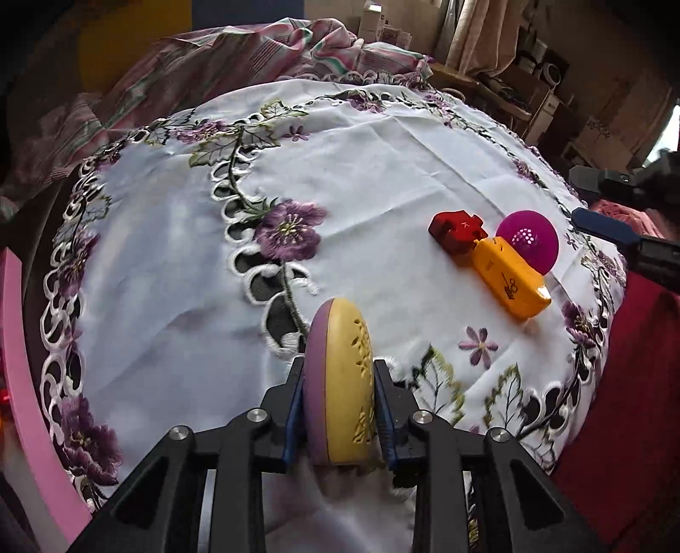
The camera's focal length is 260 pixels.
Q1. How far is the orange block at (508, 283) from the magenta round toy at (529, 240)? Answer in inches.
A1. ~1.7 in.

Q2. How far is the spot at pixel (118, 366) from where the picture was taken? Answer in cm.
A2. ~10.5 cm.

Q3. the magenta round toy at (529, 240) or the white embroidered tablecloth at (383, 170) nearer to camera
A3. The magenta round toy.

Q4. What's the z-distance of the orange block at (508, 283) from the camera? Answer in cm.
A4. ~15.3 cm.

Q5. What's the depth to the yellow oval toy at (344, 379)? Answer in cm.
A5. ~8.5 cm.

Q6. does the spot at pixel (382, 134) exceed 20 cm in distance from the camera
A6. Yep.

